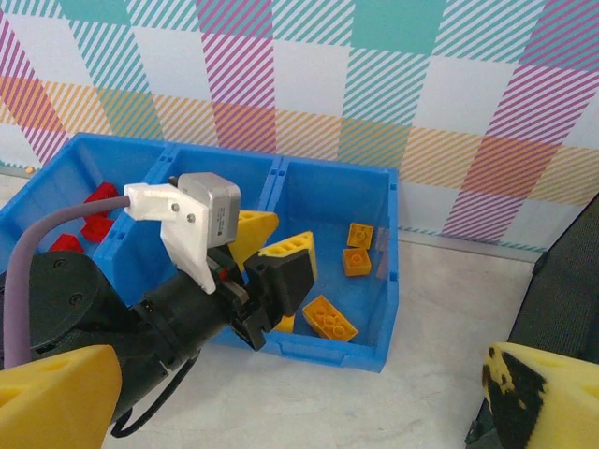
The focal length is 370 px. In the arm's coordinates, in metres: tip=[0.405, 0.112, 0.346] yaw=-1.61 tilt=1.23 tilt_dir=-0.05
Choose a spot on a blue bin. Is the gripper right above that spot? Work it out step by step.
Blue bin: at (328, 354)
Spot straight below the gripper: below the image
Error right in the image ≈ 0.039 m
Error up in the image ≈ 0.132 m
Image right, in the arm's axes = (cos(yaw), sin(yaw)) = (cos(-1.61), sin(-1.61)) = (-0.039, -0.999)
Image up, in the arm's axes = (-sin(yaw), cos(yaw)) = (0.999, -0.039)
Move = error right × image right + error up × image up = 0.039 × (-0.039, -0.999) + 0.132 × (0.999, -0.039) = (0.130, -0.044) m
New position = tip + move = (0.405, 0.112) + (0.130, -0.044) = (0.535, 0.068) m
Length of the move = √(0.130² + (-0.044)²) = 0.137 m
Lined up (within 0.02 m)? 0.137 ≥ 0.02, so no
